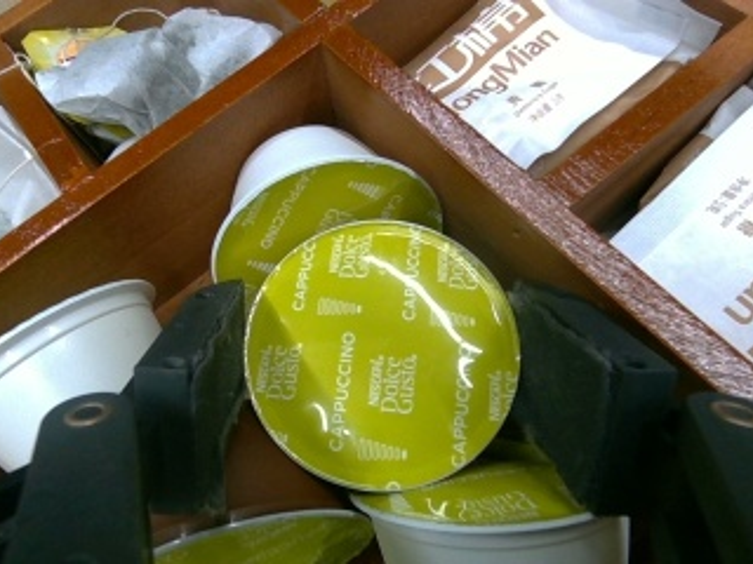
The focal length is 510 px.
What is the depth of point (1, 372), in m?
0.095
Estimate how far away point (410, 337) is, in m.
0.097
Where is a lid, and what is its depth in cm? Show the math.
Pixel: (382, 337)
Opposite edges: (382, 222), (382, 489)
Size in pixels = 489 - 222 = 267 px
Real size ≈ 5.1 cm
Depth = focal length · real size / size in pixels = 510 · 5.1 / 267 = 9.7 cm
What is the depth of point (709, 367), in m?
0.079
